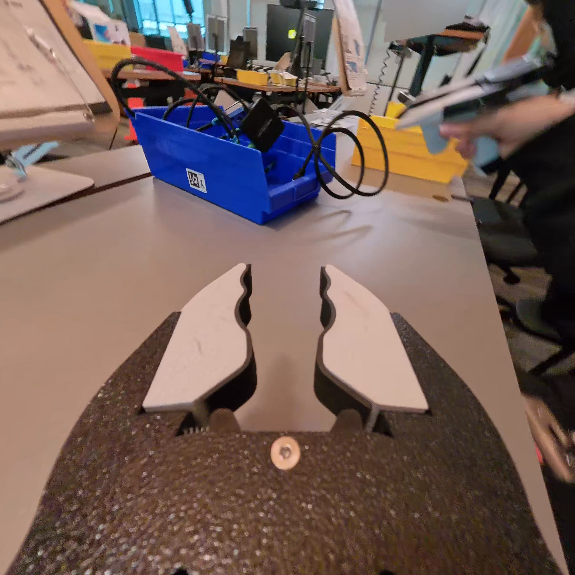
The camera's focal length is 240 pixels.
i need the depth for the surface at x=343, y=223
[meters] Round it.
Somewhere near 0.40 m.
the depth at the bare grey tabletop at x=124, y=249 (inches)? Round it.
That's 11 in.
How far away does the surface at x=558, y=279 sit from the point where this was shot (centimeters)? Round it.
It's roughly 30 cm from the lens.
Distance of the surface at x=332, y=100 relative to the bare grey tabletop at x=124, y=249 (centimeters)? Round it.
That's roughly 516 cm.
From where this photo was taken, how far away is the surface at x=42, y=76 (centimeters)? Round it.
It's about 29 cm away.
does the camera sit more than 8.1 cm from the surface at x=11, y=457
yes
